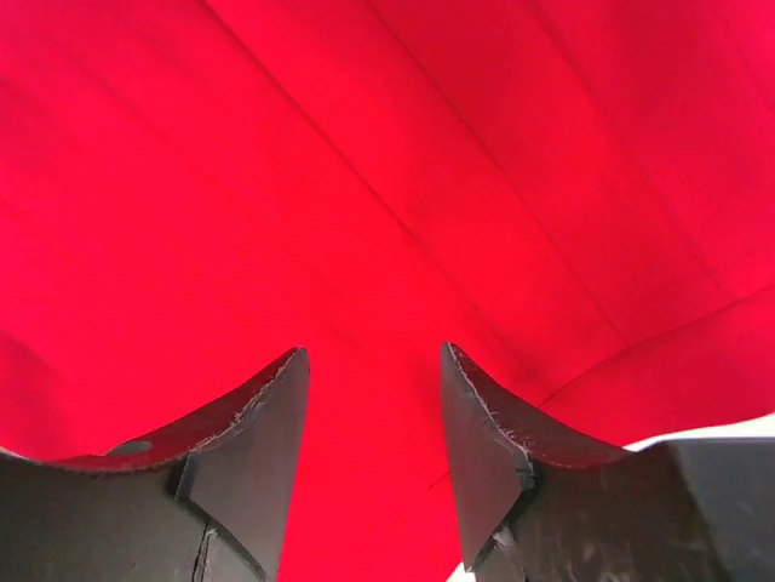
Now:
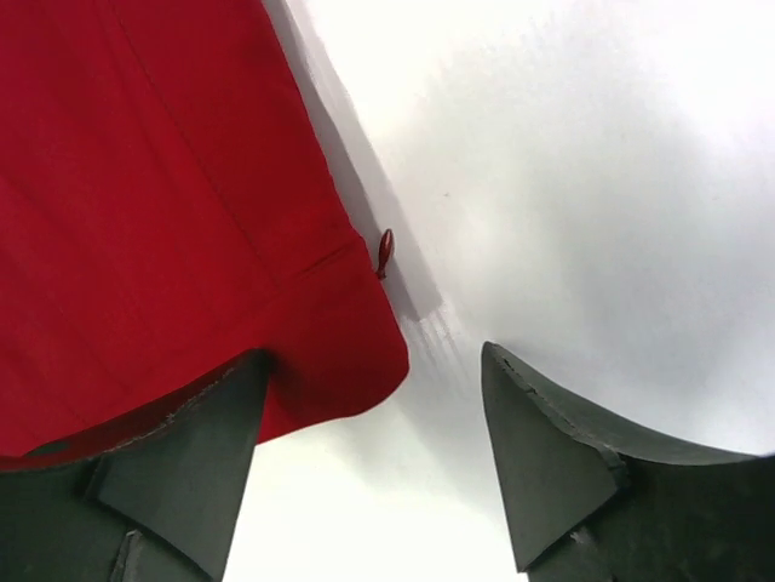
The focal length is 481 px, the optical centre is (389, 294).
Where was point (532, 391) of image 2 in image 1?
on the gripper
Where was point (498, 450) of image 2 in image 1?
on the gripper
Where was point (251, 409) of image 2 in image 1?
on the gripper
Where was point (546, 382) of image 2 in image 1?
on the gripper
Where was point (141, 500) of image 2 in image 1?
on the gripper
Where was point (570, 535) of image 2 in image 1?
on the gripper
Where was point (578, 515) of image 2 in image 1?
on the gripper
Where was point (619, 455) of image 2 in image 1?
on the gripper
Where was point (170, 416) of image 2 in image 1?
on the gripper
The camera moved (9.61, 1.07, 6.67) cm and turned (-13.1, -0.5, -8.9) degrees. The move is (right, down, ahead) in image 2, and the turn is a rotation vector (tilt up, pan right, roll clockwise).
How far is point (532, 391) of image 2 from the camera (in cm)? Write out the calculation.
Match in image 1: it moves with the camera, so can't triangulate
Estimated depth: about 10.2 cm
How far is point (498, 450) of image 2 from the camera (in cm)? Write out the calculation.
Match in image 1: it moves with the camera, so can't triangulate
Estimated depth: about 12.8 cm
